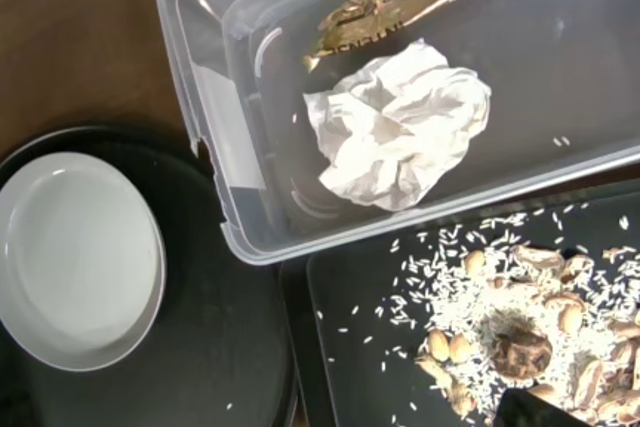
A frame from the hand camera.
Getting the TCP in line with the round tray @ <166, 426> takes 8 centimeters to the left and 25 centimeters down.
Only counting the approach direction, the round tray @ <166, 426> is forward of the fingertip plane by 23 centimeters.
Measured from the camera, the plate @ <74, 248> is 43 centimeters away.
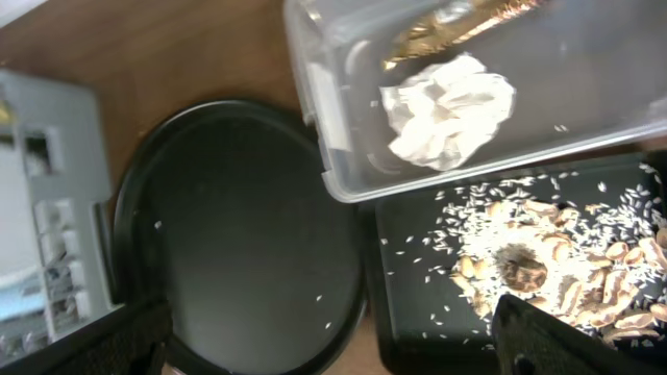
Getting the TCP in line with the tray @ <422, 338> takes 10 centimeters to the right and 22 centimeters down.
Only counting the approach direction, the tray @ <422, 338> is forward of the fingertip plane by 19 centimeters.
